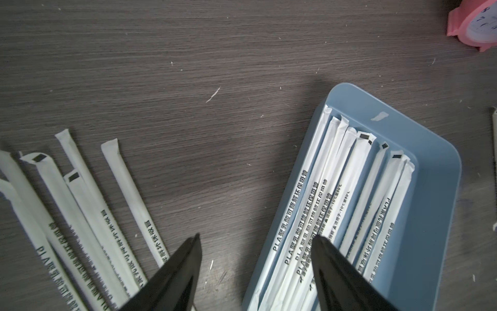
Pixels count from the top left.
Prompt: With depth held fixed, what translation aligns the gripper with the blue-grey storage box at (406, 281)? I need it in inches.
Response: right: 7 inches, down: 5 inches

